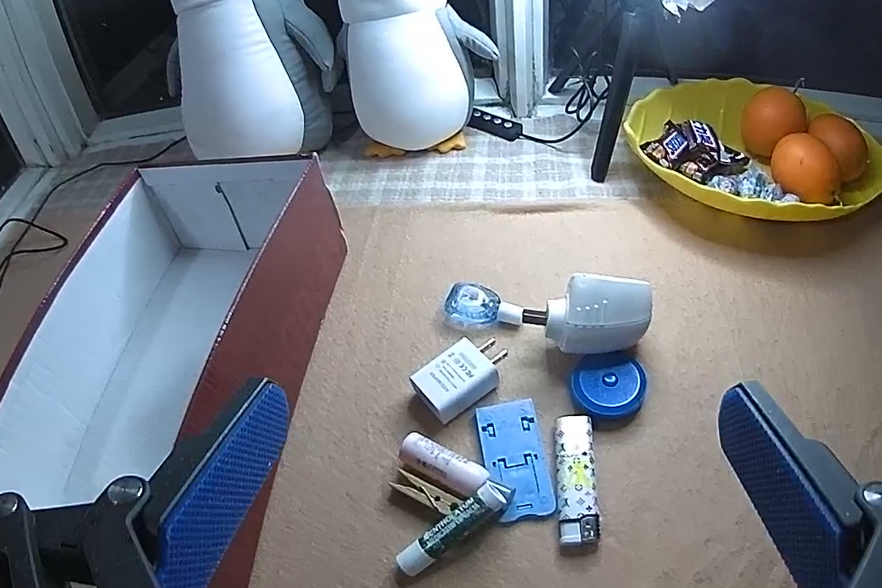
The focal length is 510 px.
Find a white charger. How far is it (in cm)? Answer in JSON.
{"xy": [459, 375], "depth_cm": 31.3}
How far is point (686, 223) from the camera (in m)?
0.43
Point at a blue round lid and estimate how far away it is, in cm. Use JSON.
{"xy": [606, 386], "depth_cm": 31.4}
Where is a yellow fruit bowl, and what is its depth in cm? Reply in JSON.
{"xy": [717, 101], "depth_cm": 52.0}
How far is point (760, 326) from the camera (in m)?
0.35
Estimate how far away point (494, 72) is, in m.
0.59
